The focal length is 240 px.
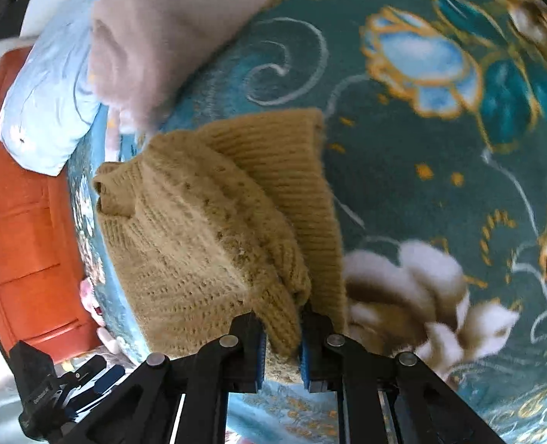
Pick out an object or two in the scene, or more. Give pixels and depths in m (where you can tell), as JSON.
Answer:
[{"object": "orange wooden headboard", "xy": [21, 209]}, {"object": "mustard sweater", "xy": [217, 240], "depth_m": 0.093}, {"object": "pale blue pillow", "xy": [48, 97]}]

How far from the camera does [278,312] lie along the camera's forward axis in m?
0.088

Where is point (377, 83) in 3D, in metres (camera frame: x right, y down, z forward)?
(0.056, -0.077, 0.104)

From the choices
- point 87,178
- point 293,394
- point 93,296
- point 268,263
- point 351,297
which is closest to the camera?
point 268,263

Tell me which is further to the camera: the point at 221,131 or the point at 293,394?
the point at 293,394

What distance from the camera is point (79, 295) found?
29.59 inches

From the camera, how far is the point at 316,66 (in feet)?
0.403

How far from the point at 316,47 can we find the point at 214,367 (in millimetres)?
173

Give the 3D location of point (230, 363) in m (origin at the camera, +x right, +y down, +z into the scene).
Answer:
(-0.014, 0.047, 0.067)

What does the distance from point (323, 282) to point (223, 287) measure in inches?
1.87

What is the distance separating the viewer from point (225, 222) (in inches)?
3.66

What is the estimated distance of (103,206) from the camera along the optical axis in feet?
0.470

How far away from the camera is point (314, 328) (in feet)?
0.277

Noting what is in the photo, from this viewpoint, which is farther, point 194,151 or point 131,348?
point 131,348

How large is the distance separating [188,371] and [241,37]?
0.220 metres

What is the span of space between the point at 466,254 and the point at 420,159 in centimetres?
5.5

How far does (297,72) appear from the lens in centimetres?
13.1

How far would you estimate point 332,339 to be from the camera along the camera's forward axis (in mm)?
74
